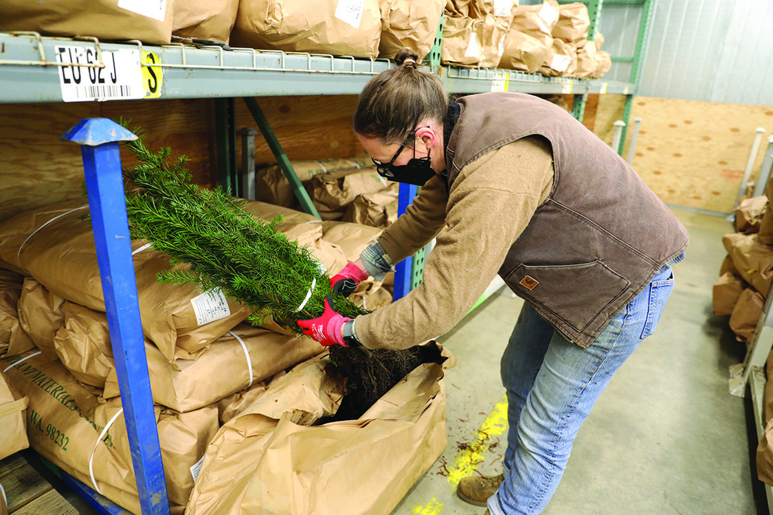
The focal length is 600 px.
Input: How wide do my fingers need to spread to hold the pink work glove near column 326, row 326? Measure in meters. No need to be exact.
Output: 0.11 m, roughly.
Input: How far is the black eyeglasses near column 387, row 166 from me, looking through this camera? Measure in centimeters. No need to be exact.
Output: The camera is 134 cm from the black eyeglasses near column 387, row 166.
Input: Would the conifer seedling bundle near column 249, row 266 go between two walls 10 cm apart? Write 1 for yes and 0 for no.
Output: 0
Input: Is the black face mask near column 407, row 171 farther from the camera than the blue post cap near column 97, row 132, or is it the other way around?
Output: The black face mask, it's more distant.
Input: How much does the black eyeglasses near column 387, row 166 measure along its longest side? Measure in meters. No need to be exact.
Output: About 0.16 m, I think.
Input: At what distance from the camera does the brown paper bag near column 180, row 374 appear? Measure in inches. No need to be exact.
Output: About 59 in from the camera.
